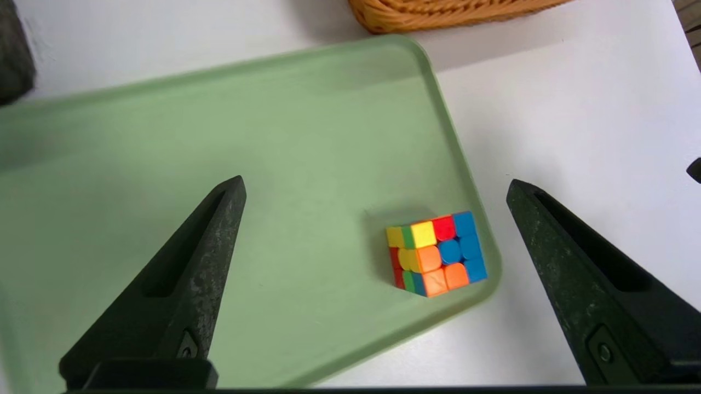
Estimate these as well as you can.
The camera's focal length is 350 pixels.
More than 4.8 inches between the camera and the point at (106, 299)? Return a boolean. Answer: true
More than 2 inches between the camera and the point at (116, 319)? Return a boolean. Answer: true
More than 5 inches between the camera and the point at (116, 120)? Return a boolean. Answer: true
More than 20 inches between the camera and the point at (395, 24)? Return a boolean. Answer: false
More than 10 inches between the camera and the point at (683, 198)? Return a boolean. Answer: true
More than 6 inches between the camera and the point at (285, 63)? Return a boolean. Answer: true
